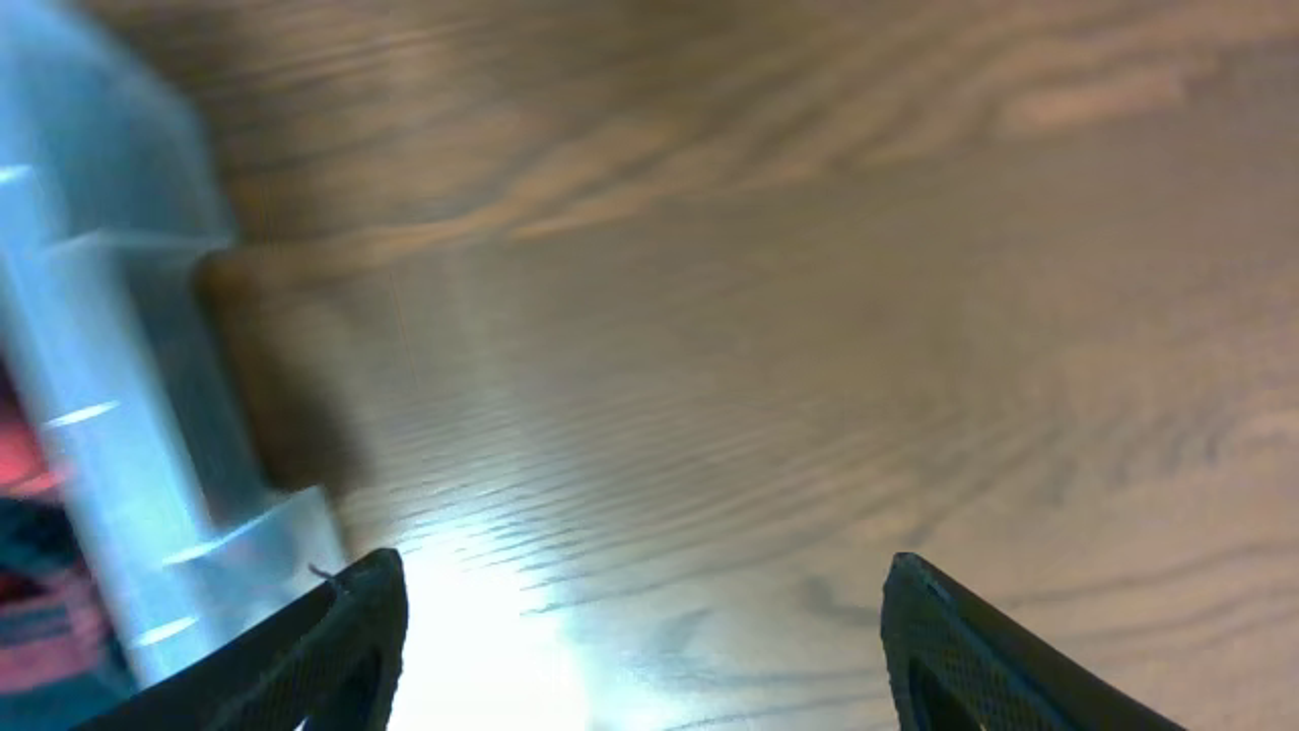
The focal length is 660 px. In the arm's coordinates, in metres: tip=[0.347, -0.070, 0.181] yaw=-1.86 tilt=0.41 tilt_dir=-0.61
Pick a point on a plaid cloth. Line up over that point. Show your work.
Plaid cloth: at (65, 679)
Spot straight below the gripper: (586, 422)
Offset right in the picture: about -0.144 m
Offset up in the picture: about -0.054 m
Picture right, in the arm's axes = (cos(yaw), sin(yaw)) = (cos(-1.86), sin(-1.86)) = (-0.285, -0.958)
Picture up, in the arm's axes = (-sin(yaw), cos(yaw)) = (0.958, -0.285)
Move = offset right * picture right + offset up * picture up = -0.144 * (-0.285, -0.958) + (-0.054) * (0.958, -0.285) = (-0.011, 0.153) m
New position = tip + move = (0.347, -0.070) + (-0.011, 0.153) = (0.336, 0.083) m
Distance to move = sqrt((-0.011)^2 + 0.153^2) = 0.153 m
Lined up before the move (within 0.02 m)? 0.153 >= 0.02, so no
